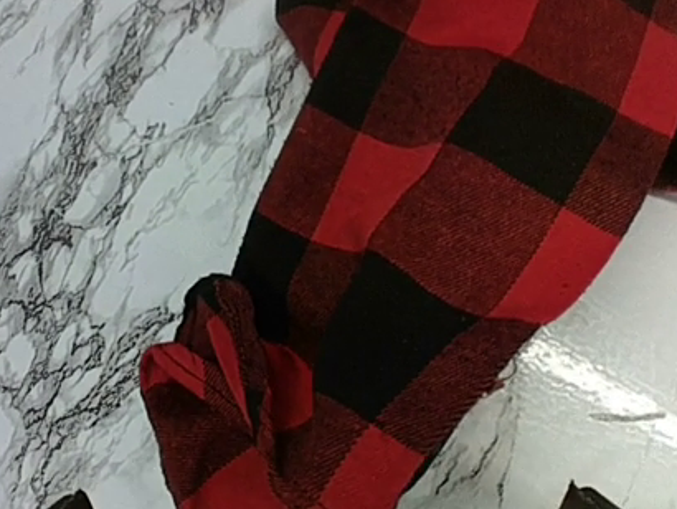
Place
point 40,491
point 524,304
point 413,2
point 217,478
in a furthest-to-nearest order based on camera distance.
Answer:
point 40,491
point 413,2
point 217,478
point 524,304

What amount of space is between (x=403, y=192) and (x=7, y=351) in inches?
8.59

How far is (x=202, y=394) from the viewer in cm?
15.9

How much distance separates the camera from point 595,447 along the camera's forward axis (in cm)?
17.4

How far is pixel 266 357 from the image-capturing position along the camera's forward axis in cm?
15.6

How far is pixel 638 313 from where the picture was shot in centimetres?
18.1

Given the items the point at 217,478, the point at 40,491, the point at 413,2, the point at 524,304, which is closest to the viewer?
the point at 524,304

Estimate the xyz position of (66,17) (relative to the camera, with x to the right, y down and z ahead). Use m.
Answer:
(-0.169, -0.148, 0.298)

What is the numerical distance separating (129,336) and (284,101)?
123 mm

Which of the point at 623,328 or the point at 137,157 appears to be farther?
the point at 137,157

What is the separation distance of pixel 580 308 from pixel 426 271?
81mm

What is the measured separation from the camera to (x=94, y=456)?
0.22 meters

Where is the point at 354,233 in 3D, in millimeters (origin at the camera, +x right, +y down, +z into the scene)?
(5, -6, 174)

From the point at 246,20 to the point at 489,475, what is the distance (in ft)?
0.75

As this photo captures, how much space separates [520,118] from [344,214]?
0.06 metres

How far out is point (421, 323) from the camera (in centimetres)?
13.7

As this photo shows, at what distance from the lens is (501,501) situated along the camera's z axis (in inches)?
6.98

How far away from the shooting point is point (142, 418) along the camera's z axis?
0.22m

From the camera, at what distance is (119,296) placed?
0.24m

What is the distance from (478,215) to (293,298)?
0.07m

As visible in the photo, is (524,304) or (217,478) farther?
(217,478)

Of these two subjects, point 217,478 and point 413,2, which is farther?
point 413,2

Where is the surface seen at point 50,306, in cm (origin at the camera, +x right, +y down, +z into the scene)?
(-13.9, 2.6, 24.5)
